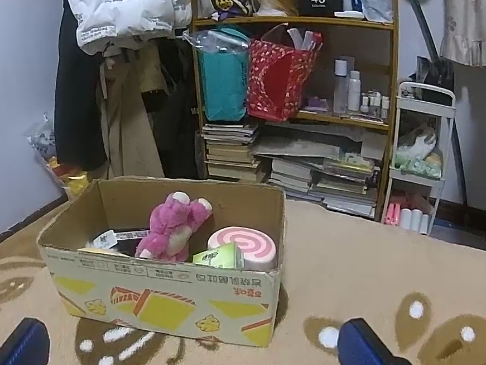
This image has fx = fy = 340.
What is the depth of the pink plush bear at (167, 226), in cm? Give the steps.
Real size ≈ 5.3 cm
Edge pixels: (149, 219), (190, 236)
Size in pixels = √((190 − 149)² + (236 − 219)²) = 44 px
Depth = focal length × real size / size in pixels = 340 × 5.3 / 44 = 41.0 cm
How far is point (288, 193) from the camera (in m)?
1.217
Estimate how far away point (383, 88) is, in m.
1.060
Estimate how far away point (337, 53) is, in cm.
106.8
